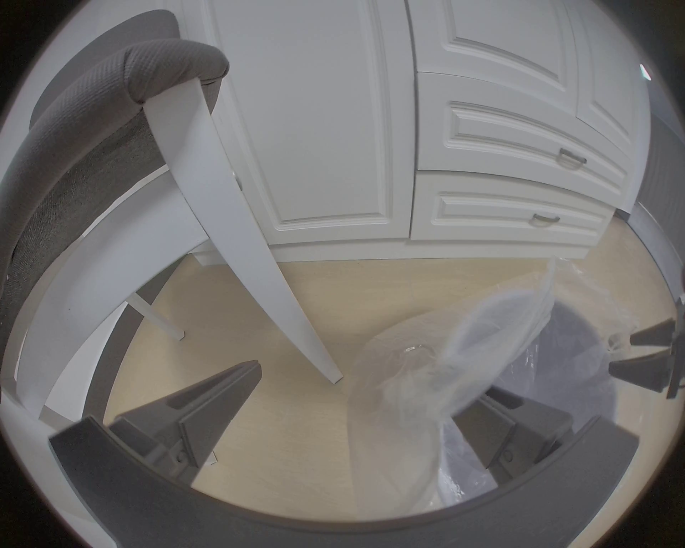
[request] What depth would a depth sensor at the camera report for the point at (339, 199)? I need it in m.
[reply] 0.405
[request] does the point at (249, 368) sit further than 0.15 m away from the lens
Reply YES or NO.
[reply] NO.
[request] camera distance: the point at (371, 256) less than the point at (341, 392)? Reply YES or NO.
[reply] NO.
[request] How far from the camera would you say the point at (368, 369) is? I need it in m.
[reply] 0.324
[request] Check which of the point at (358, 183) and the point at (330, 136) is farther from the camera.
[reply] point at (358, 183)
